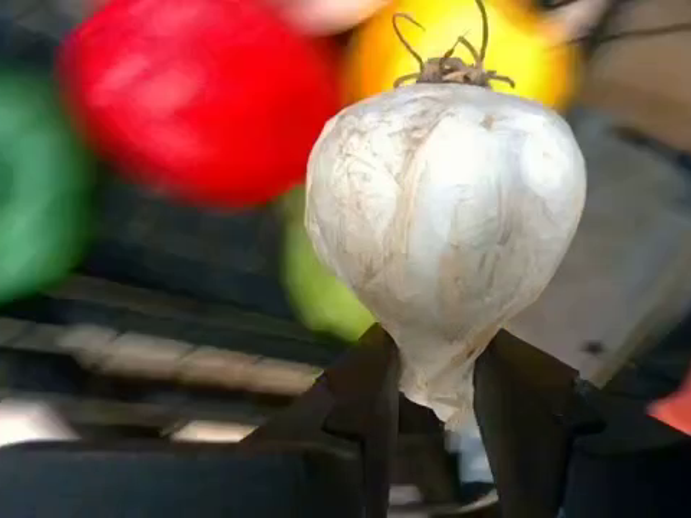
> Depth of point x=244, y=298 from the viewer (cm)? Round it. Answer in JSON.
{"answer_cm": 26}
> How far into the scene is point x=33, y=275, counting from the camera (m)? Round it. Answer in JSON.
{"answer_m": 0.16}
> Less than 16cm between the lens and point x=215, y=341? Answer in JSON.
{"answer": false}
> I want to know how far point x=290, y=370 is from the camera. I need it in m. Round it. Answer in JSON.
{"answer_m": 0.29}
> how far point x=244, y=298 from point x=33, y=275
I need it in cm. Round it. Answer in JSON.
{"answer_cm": 11}
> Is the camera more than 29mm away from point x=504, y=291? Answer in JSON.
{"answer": true}
